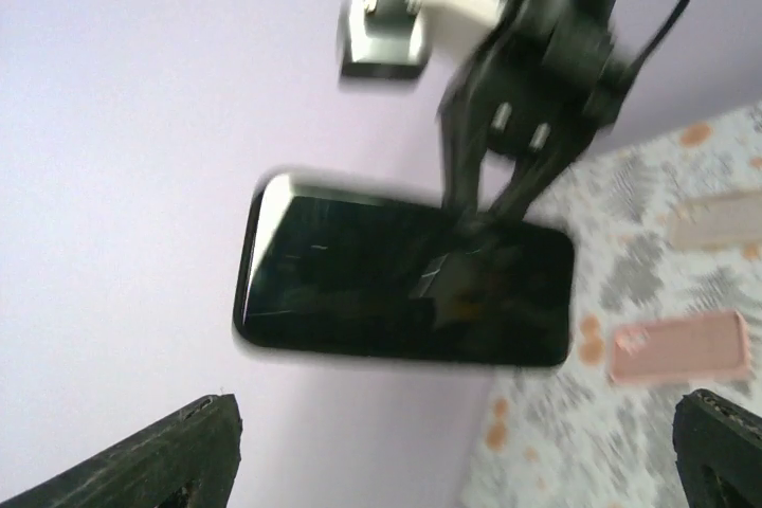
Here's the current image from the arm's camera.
The Euclidean distance from the gripper fingertips to the phone at pixel (380, 277) is 11.0 cm.
